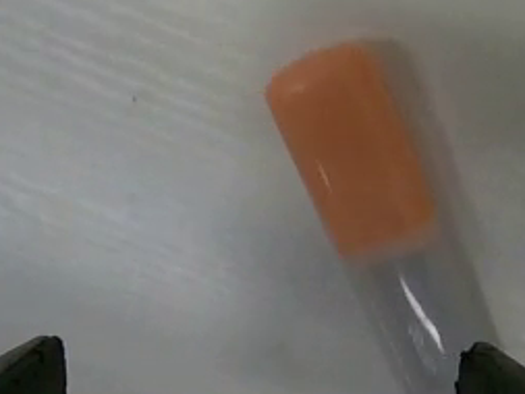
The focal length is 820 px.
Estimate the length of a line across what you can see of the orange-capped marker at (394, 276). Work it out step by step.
Physical span: about 2.5 cm
Opposite edges: (360, 291), (453, 251)
Span in pixels = sqrt((453 - 360)^2 + (291 - 251)^2) = 101 px
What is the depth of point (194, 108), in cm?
18.9
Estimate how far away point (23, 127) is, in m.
0.199
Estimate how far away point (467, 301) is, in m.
0.195
